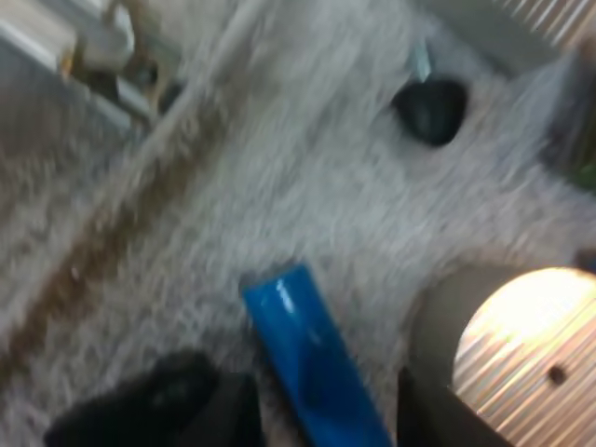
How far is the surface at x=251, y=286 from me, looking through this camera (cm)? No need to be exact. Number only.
14
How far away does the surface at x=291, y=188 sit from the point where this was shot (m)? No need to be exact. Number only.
0.14
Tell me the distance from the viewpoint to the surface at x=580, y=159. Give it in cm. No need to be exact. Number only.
14
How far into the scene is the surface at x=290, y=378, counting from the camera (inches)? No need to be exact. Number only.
5
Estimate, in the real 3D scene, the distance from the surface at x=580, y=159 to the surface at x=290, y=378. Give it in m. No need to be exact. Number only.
0.09
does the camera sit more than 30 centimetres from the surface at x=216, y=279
No.
